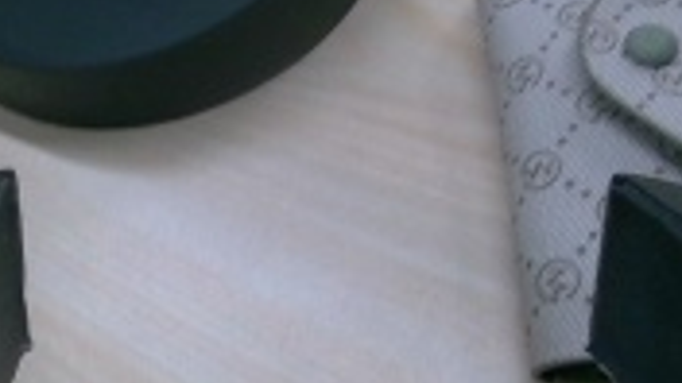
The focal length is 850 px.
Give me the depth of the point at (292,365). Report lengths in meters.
Approximately 0.189m.
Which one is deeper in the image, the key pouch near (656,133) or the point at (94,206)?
I'd go with the point at (94,206).
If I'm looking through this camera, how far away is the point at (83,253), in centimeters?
The depth is 21.0cm.
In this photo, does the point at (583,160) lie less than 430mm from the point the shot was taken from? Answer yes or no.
Yes
